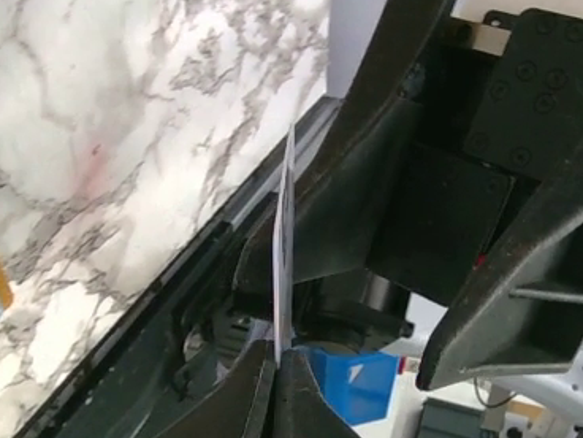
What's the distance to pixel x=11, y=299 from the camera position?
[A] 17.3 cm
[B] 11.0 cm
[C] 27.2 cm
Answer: C
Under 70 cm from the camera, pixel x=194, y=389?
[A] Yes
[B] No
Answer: A
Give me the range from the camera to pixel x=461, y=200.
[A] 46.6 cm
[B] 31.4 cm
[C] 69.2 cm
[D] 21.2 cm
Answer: D
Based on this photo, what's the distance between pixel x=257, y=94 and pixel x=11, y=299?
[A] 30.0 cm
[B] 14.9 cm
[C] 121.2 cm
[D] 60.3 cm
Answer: A
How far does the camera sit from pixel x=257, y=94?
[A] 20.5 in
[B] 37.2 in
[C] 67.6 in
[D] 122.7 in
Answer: A
